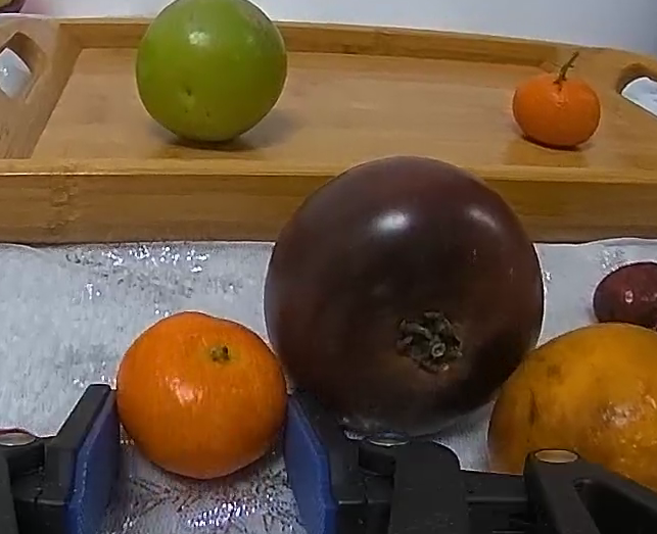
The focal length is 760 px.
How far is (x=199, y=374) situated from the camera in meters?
0.139

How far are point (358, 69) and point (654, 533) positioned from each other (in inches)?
14.82

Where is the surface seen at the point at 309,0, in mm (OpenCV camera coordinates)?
(-15, -271, 747)

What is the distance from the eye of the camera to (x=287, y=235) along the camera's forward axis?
0.168m

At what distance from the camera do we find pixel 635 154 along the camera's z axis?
0.342 meters

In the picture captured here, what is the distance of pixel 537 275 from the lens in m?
0.170

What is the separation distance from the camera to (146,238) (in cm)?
23.3

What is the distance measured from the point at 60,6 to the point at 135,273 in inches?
22.77

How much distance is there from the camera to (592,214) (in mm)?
261

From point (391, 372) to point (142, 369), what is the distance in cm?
5.1

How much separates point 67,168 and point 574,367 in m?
0.153

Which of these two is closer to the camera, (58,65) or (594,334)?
(594,334)

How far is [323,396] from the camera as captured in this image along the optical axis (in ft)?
0.535

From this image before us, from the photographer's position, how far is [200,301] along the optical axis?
21.2cm

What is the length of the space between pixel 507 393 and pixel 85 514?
3.52 inches

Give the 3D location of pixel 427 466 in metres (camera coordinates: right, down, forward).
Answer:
(0.014, 0.027, 0.103)

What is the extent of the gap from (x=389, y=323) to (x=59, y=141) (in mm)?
187

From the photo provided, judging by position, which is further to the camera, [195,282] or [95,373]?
[195,282]

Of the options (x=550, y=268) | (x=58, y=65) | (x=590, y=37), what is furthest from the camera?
(x=590, y=37)

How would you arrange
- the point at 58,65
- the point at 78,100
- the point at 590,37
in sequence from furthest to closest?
the point at 590,37
the point at 58,65
the point at 78,100

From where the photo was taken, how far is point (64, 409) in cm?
16.9

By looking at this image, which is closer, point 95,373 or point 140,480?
point 140,480

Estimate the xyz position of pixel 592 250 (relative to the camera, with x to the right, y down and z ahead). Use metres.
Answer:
(0.094, -0.005, 0.261)
